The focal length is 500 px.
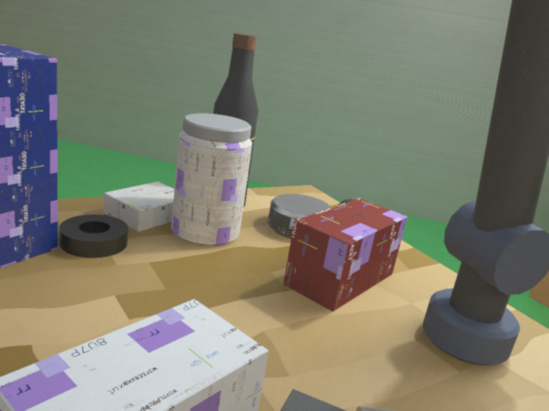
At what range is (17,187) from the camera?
1.509 ft

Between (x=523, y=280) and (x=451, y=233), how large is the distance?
0.070m

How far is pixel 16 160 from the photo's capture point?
1.479ft

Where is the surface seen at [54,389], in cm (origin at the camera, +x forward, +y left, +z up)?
(24.2, 10.6, -8.9)

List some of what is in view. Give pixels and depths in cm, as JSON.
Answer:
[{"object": "box", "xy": [343, 252], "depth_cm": 46.6}, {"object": "jar", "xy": [210, 179], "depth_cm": 54.4}]

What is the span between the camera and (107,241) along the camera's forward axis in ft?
1.695

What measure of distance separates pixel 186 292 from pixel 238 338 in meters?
0.192

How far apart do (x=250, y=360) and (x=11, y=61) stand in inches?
12.75

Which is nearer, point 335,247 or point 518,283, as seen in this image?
point 518,283

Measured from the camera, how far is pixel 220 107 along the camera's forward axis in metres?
0.648

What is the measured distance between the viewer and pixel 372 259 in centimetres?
52.0

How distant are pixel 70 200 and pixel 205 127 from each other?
0.233 meters

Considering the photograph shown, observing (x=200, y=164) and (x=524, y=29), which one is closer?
(x=524, y=29)

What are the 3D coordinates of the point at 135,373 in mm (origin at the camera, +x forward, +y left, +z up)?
(260, 72, -88)

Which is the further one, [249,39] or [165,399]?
[249,39]

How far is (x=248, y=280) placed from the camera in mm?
521

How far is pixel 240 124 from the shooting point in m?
0.563

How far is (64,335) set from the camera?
0.397 meters
